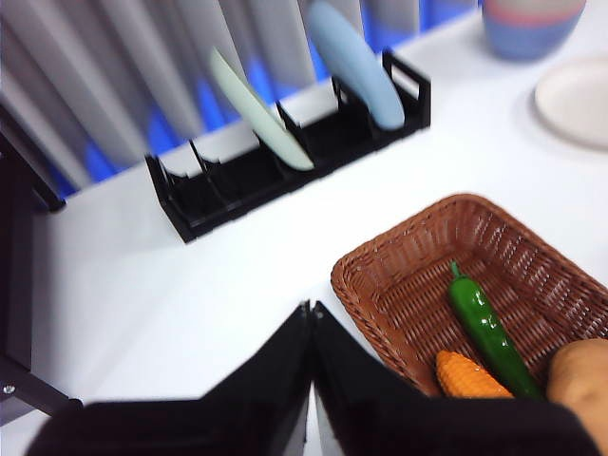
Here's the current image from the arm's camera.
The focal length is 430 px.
Question: depth from camera for the surface at (406, 390)
[cm] Just the number.
Answer: 7.9

Question: hey which is further back, the surface at (289, 123) or the surface at (500, 362)
Answer: surface at (289, 123)

Question: Is it the case that the surface at (184, 236) is closer to the camera than the surface at (535, 241)?
Answer: no

Question: For this image, determine the depth of the surface at (63, 281). [cm] Just the number.
Answer: 60.7

Question: What is the depth value of the surface at (13, 194)? [cm] Just the number.
Answer: 57.1

